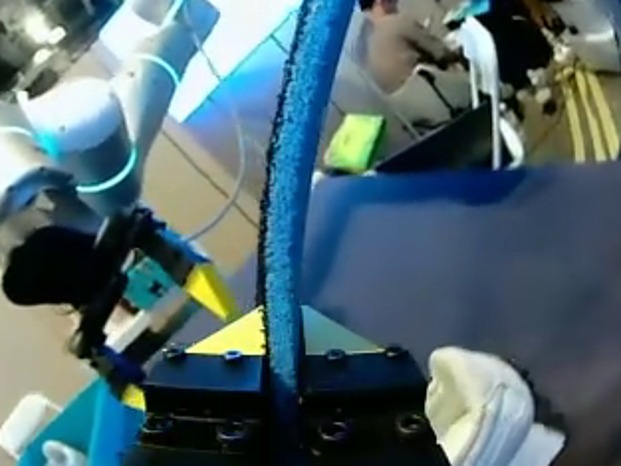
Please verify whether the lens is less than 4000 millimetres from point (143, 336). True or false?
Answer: True.
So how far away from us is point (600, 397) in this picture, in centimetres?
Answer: 24.1 centimetres.
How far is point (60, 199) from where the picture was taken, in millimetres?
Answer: 297 millimetres.
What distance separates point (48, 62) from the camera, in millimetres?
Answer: 5319 millimetres.
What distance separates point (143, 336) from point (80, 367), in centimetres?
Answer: 112.8 centimetres.
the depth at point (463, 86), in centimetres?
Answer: 180.6 centimetres.
